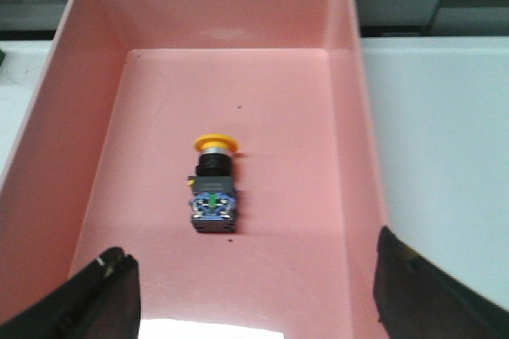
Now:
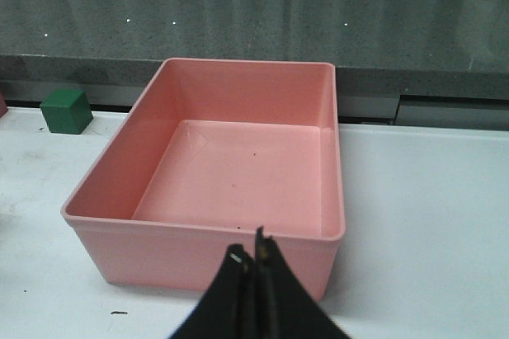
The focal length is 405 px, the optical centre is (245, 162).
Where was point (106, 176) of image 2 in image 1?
[20, 211]
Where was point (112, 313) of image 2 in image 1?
out of view
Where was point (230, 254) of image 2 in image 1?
on the gripper
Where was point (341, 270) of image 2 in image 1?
hidden
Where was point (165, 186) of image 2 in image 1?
[120, 172]
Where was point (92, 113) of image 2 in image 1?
[2, 47]
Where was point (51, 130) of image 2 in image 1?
out of view
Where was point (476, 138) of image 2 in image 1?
out of view
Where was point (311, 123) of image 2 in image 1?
[315, 44]
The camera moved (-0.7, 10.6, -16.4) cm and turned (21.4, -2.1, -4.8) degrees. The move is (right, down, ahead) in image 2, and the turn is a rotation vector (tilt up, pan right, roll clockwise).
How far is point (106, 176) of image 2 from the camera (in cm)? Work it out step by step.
In image 1: (20, 211)
Lens distortion: small
Without the rotation = (20, 211) rotated by (-21.4, 2.1, 4.8) degrees = (4, 355)
Shift in y = 355 - 176 = 179 px
Pixels from centre = 355 - 162 = 193 px
Depth = (focal length * move down - pixels from centre * move ahead) / shift = (405 * 10.6 - 193 * (-16.4)) / 179 = (4293 - (-3165.2)) / 179 = 7458.2 / 179 = 41.7 cm
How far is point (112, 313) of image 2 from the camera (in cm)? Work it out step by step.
In image 1: out of view, so can't triangulate
Depth by eye: about 38.8 cm
